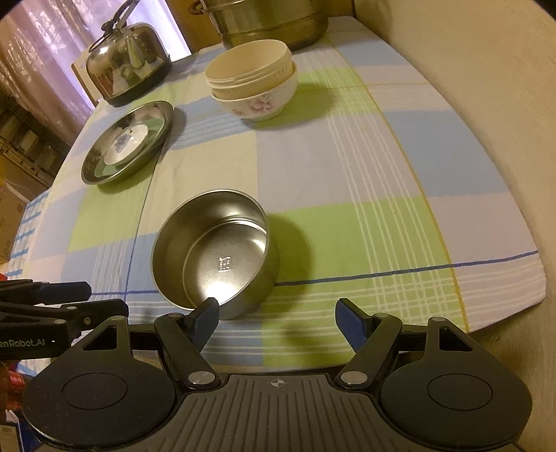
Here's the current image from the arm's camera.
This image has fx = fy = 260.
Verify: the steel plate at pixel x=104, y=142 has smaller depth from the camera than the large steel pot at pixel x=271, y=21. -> no
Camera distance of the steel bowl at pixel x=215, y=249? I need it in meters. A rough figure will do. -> 0.26 m
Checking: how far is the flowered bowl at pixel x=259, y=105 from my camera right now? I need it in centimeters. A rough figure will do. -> 29 cm
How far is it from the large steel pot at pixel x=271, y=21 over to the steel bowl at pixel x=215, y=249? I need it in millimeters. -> 445 mm
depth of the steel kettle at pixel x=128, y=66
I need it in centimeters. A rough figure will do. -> 46 cm
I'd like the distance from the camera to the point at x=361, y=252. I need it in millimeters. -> 223 mm
